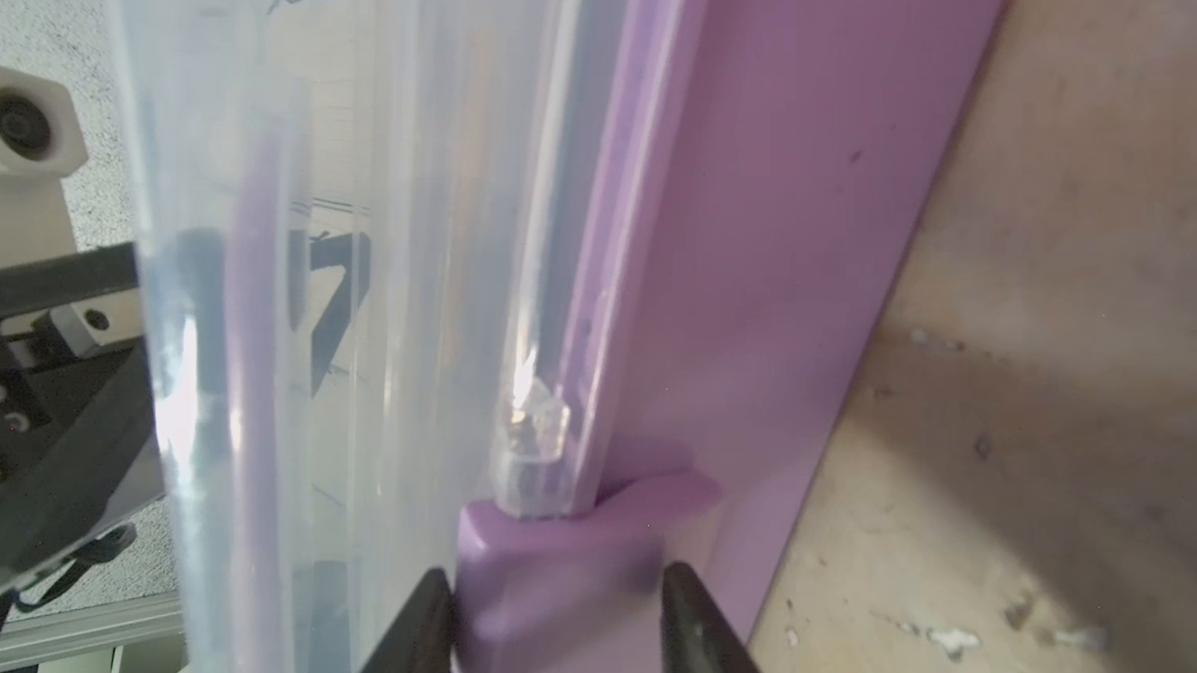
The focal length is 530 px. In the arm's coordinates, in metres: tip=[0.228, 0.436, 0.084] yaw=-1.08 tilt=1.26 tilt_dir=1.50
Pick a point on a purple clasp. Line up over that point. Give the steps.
Purple clasp: pixel (550, 581)
Spot straight below the gripper: (835, 512)
Gap right in the picture ≈ 0.012 m, after correcting for the viewing angle (in raw pixels, the point is left of the landing spot)
Gap up in the picture ≈ 0.004 m
Picture right, in the arm's axes = (cos(yaw), sin(yaw)) = (cos(-1.08), sin(-1.08)) = (0.471, -0.882)
Picture up, in the arm's axes = (-sin(yaw), cos(yaw)) = (0.882, 0.471)
Move = gap right × picture right + gap up × picture up = 0.012 × (0.471, -0.882) + 0.004 × (0.882, 0.471) = (0.009, -0.009) m
New position = tip + move = (0.228, 0.436) + (0.009, -0.009) = (0.237, 0.427) m
Length of the move = √(0.009² + (-0.009)²) = 0.013 m
Lined up to begin with (within 0.02 m)? 0.013 < 0.02, so yes
